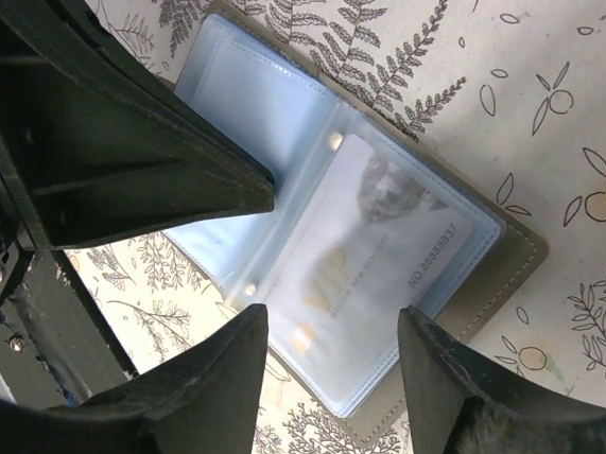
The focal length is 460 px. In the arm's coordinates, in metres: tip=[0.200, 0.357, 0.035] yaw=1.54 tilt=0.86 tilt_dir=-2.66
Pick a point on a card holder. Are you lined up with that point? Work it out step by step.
Card holder: at (368, 244)
Where the gripper would land if it went straight down: (362, 301)
Offset right in the picture ≈ 0.002 m
Offset up in the picture ≈ 0.022 m
Picture right, in the arm's axes = (cos(yaw), sin(yaw)) = (cos(1.54), sin(1.54)) = (0.031, 1.000)
Picture up, in the arm's axes = (-sin(yaw), cos(yaw)) = (-1.000, 0.031)
Move = offset right × picture right + offset up × picture up = 0.002 × (0.031, 1.000) + 0.022 × (-1.000, 0.031) = (-0.022, 0.003) m
Goal = tip + move = (0.200, 0.357) + (-0.022, 0.003) = (0.178, 0.360) m
Distance to move = √((-0.022)² + 0.003²) = 0.022 m
Lined up (within 0.02 m)? 0.022 ≥ 0.02, so no
